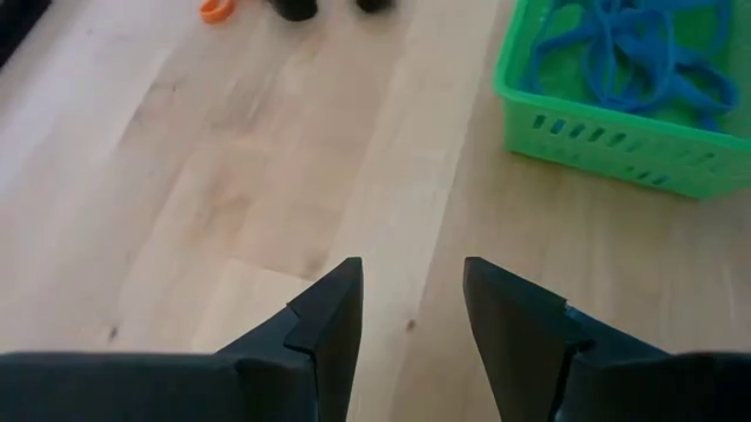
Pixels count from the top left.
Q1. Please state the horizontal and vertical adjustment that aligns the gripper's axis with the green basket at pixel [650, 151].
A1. right 8.9 centimeters, up 3.0 centimeters

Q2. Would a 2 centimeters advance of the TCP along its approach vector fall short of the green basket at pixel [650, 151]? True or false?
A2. true

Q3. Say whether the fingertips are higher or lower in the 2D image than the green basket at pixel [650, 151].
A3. lower

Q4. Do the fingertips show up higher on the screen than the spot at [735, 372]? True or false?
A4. true

